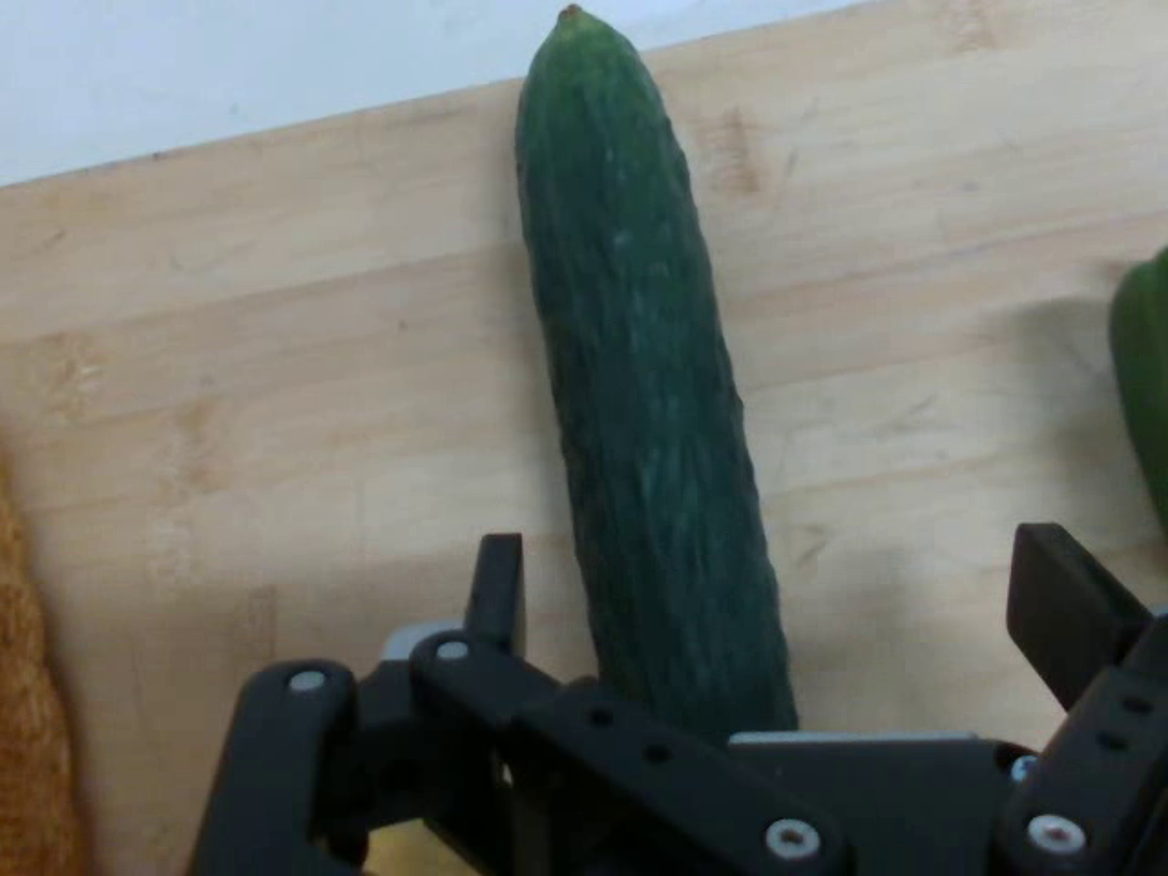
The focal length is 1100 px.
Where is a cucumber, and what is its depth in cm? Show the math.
Pixel: (648, 418)
Edges: (554, 392), (729, 358)
Span in pixels = √((729 − 554)² + (392 − 358)²) = 178 px
Physical span ≈ 3.4 cm
Depth = focal length × physical span / span in pixels = 1100 × 3.4 / 178 = 21.0 cm
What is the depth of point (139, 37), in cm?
28.8
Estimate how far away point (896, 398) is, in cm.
23.3
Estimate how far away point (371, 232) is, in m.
0.260
